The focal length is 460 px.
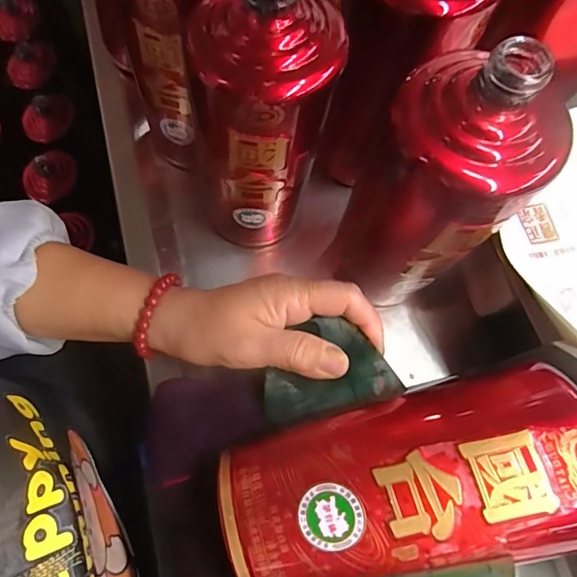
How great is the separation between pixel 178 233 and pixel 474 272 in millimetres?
224

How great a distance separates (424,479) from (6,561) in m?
0.18

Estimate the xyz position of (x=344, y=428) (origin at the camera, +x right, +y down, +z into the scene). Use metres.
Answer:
(0.026, 0.070, 0.233)

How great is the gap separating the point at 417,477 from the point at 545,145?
158 mm

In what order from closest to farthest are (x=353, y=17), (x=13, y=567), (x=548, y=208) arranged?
(x=13, y=567)
(x=353, y=17)
(x=548, y=208)

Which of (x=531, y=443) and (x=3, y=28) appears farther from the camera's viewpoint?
(x=3, y=28)

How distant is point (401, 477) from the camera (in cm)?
20.0

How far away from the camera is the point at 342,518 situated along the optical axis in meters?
0.20

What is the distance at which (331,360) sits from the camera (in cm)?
26.2

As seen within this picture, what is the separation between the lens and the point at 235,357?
0.26 m

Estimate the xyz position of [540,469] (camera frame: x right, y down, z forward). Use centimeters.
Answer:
(9.9, 7.3, 19.5)

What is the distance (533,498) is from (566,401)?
5.1 cm

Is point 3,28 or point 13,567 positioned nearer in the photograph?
point 13,567

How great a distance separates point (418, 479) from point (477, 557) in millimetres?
40

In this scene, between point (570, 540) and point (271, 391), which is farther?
point (271, 391)

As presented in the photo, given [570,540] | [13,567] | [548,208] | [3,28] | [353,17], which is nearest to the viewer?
[13,567]

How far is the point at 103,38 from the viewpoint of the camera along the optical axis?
1.301 ft

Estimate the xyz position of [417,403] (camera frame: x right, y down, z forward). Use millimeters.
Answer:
(61, 57, 233)

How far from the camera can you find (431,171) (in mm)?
240

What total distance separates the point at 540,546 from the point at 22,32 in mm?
874

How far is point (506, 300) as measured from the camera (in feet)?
1.11

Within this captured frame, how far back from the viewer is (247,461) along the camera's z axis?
0.23 m

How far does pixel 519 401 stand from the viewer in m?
0.22
